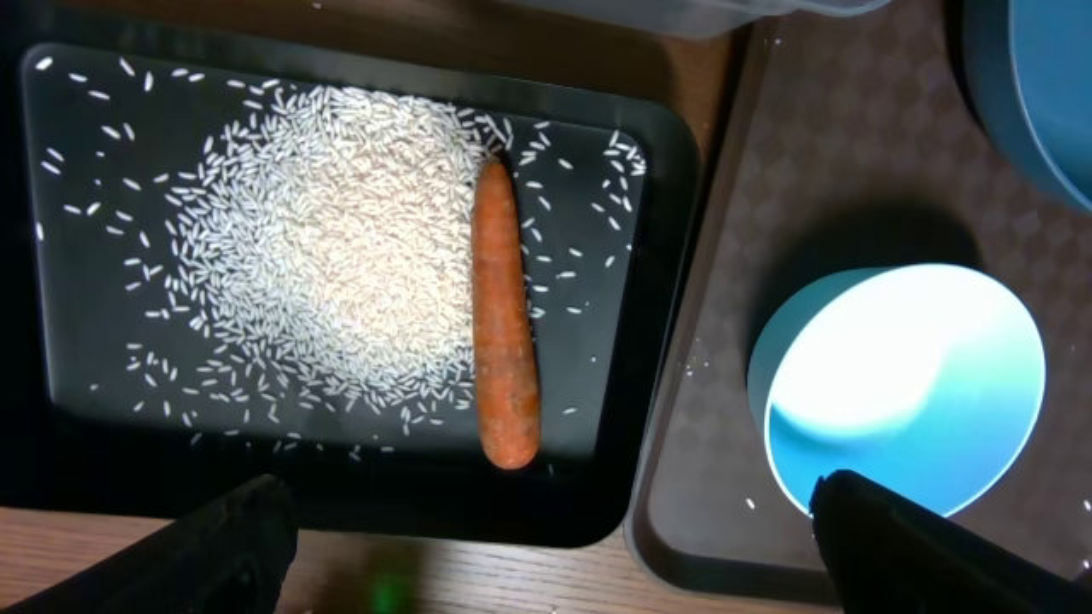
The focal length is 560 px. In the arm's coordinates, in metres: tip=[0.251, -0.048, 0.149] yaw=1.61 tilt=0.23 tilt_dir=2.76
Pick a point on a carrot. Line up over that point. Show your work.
Carrot: pixel (505, 369)
Going straight down, the gripper lands at: (517, 309)
Offset right in the picture ≈ -0.005 m
Offset up in the picture ≈ -0.025 m
Picture right, in the arm's axes = (cos(yaw), sin(yaw)) = (cos(1.61), sin(1.61)) = (-0.039, 0.999)
Picture up, in the arm's axes = (-sin(yaw), cos(yaw)) = (-0.999, -0.039)
Move = offset right · picture right + offset up · picture up = -0.005 · (-0.039, 0.999) + (-0.025) · (-0.999, -0.039) = (0.025, -0.004) m
New position = tip + move = (0.251, -0.048) + (0.025, -0.004) = (0.276, -0.052) m
Length of the move = √(0.025² + (-0.004)²) = 0.025 m
Lined up already (within 0.02 m)? 0.025 ≥ 0.02, so no
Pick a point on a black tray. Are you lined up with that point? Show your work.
Black tray: pixel (108, 463)
Going straight down, the gripper lands at: (517, 309)
Offset right in the picture ≈ -0.185 m
Offset up in the picture ≈ -0.074 m
Picture right, in the arm's axes = (cos(yaw), sin(yaw)) = (cos(1.61), sin(1.61)) = (-0.039, 0.999)
Picture up, in the arm's axes = (-sin(yaw), cos(yaw)) = (-0.999, -0.039)
Move = offset right · picture right + offset up · picture up = -0.185 · (-0.039, 0.999) + (-0.074) · (-0.999, -0.039) = (0.081, -0.182) m
New position = tip + move = (0.251, -0.048) + (0.081, -0.182) = (0.332, -0.230) m
Length of the move = √(0.081² + (-0.182)²) = 0.199 m
Lined up (within 0.02 m)? 0.199 ≥ 0.02, so no
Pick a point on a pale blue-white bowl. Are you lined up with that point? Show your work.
Pale blue-white bowl: pixel (896, 376)
Going straight down, the gripper lands at: (517, 309)
Offset right in the picture ≈ 0.184 m
Offset up in the picture ≈ -0.040 m
Picture right, in the arm's axes = (cos(yaw), sin(yaw)) = (cos(1.61), sin(1.61)) = (-0.039, 0.999)
Picture up, in the arm's axes = (-sin(yaw), cos(yaw)) = (-0.999, -0.039)
Move = offset right · picture right + offset up · picture up = 0.184 · (-0.039, 0.999) + (-0.040) · (-0.999, -0.039) = (0.033, 0.185) m
New position = tip + move = (0.251, -0.048) + (0.033, 0.185) = (0.284, 0.137) m
Length of the move = √(0.033² + 0.185²) = 0.188 m
Lined up (within 0.02 m)? 0.188 ≥ 0.02, so no
